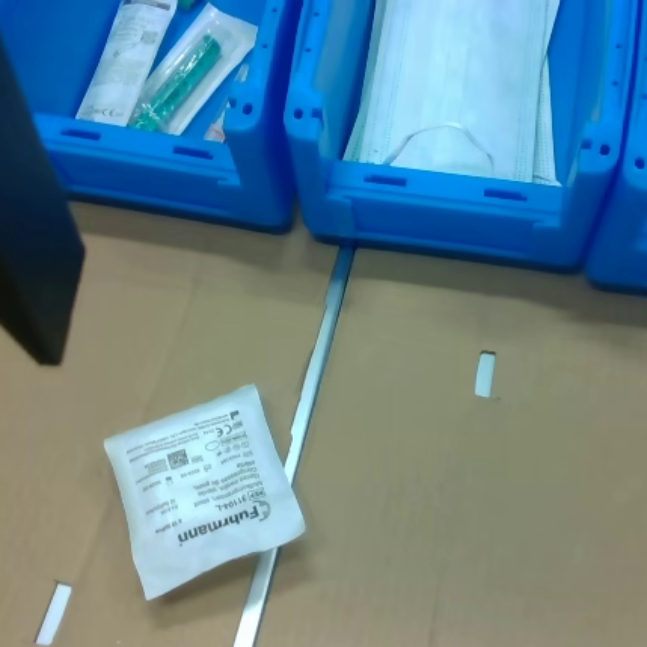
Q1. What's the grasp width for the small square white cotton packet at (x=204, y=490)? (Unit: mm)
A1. 71 millimetres.

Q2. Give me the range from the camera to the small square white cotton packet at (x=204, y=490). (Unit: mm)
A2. 409 millimetres.

